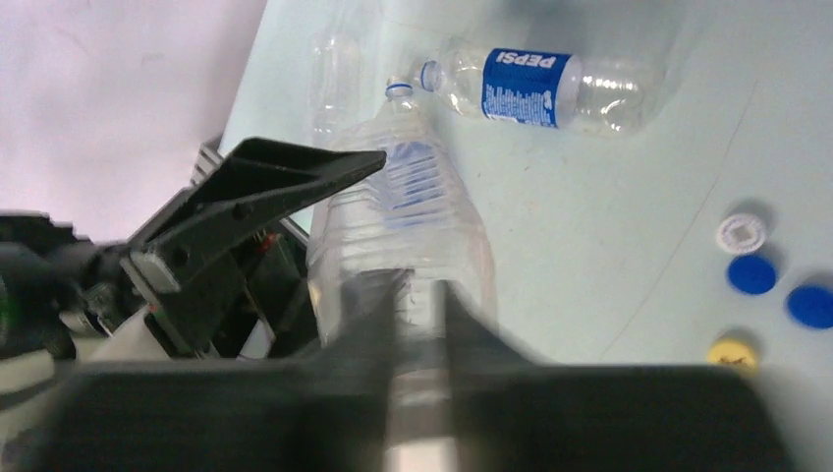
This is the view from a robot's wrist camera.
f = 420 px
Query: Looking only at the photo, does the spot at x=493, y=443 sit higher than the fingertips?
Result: No.
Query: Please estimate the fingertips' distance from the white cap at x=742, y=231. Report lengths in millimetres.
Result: About 290 mm.
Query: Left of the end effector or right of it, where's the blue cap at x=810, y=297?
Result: Pretty sure it's right.
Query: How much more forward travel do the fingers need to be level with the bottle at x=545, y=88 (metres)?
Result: Something like 0.238 m.
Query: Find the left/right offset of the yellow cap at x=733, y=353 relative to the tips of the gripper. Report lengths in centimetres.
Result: Roughly 23.5 cm to the right.
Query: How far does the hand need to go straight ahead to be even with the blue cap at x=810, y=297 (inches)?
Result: Looks like 2.8 in.
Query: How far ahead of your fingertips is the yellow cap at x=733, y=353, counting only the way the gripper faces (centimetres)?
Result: Something like 5.0 cm.
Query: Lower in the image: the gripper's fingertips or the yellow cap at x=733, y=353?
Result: The yellow cap at x=733, y=353 is lower in the image.
